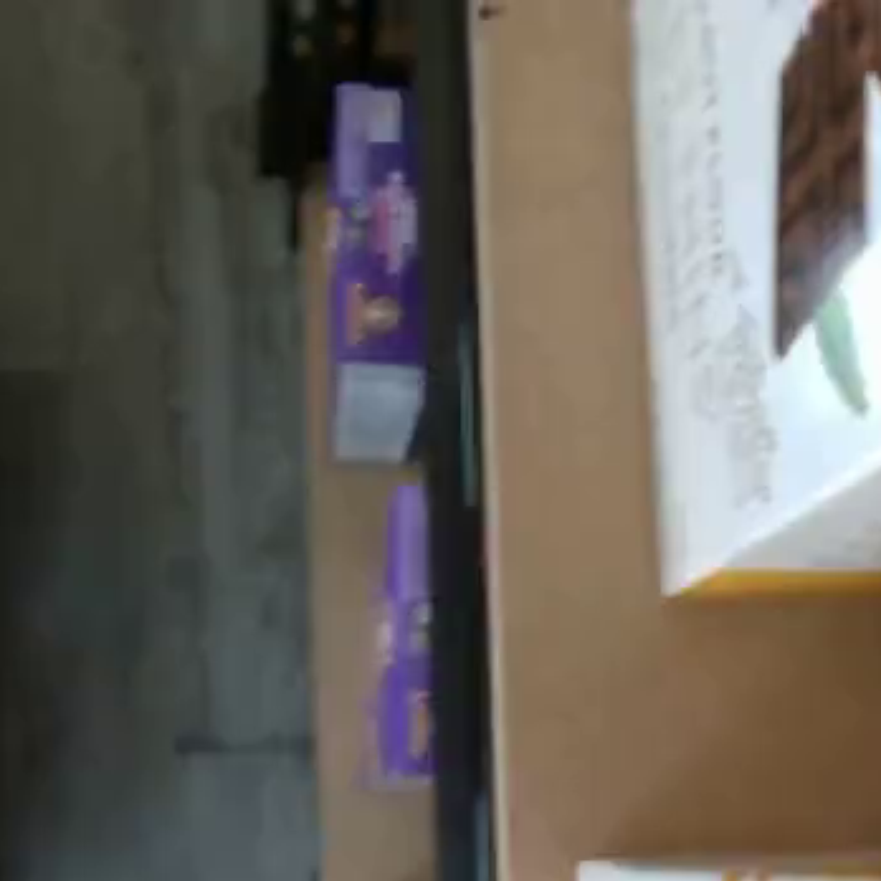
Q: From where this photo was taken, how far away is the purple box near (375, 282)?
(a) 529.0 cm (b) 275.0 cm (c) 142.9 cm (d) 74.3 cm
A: d
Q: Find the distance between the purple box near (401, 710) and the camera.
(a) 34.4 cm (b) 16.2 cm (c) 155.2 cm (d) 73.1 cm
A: d
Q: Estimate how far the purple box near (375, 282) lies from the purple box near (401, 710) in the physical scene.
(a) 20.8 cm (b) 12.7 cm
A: a
